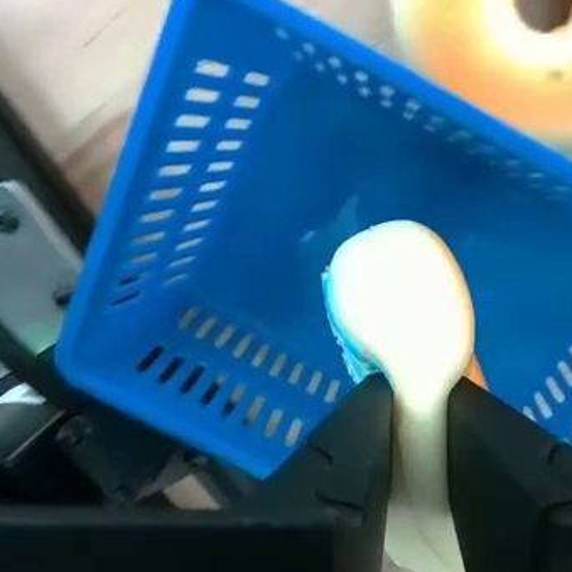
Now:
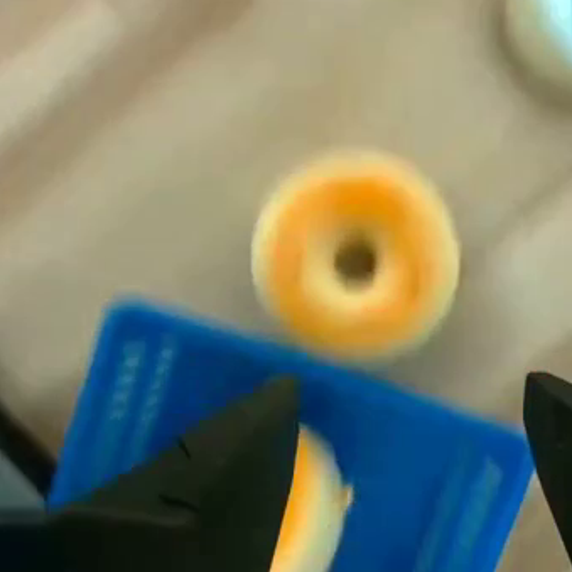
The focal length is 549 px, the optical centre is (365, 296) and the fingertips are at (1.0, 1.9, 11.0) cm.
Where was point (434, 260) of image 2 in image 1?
out of view
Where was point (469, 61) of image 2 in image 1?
out of view
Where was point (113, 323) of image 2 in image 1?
[184, 5]
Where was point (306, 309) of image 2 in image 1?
[465, 43]
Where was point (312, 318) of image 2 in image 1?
[473, 56]
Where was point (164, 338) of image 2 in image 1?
[258, 48]
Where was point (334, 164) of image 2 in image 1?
out of view
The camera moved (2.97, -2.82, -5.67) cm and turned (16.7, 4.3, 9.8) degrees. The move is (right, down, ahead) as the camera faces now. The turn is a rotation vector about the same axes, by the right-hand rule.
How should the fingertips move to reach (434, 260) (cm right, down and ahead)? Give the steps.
Match in image 1: out of view, so can't triangulate
Depth by eye ≈ 20.6 cm
Right of the camera = (x − centre x) × depth / focal length = (434 − 365) × 20.6 / 549 = 2.6 cm
Down from the camera = (y − centre y) × depth / focal length = (260 − 296) × 20.6 / 549 = -1.4 cm
From the fingertips = (right, down, depth) − fingertips = (2.6, -1.4, 20.6) − (1.0, 1.9, 11.0) = (1.6, -3.3, 9.6) cm
Between the fingers? no
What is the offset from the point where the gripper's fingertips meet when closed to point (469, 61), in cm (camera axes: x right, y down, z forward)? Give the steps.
Match in image 1: out of view, so can't triangulate
Depth by eye ≈ 22.8 cm
Right of the camera = (x − centre x) × depth / focal length = (469 − 365) × 22.8 / 549 = 4.3 cm
Down from the camera = (y − centre y) × depth / focal length = (61 − 296) × 22.8 / 549 = -9.8 cm
From the fingertips = (right, down, depth) − fingertips = (4.3, -9.8, 22.8) − (1.0, 1.9, 11.0) = (3.3, -11.7, 11.8) cm
Between the fingers? no
